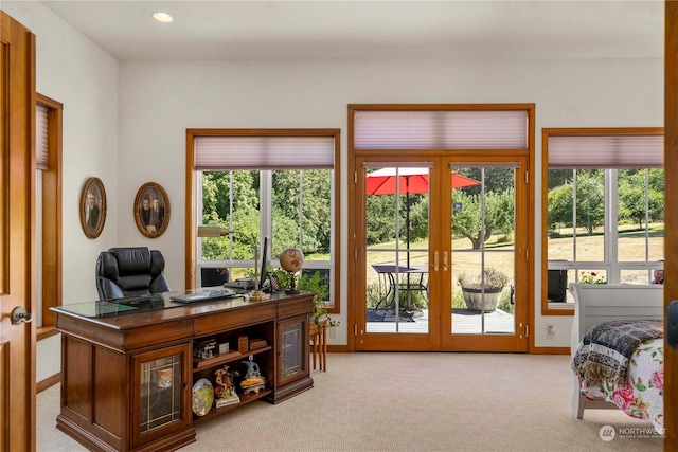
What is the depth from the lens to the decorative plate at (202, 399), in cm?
271.7
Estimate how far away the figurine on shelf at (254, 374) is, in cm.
309.2
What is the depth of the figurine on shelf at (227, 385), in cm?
291.4
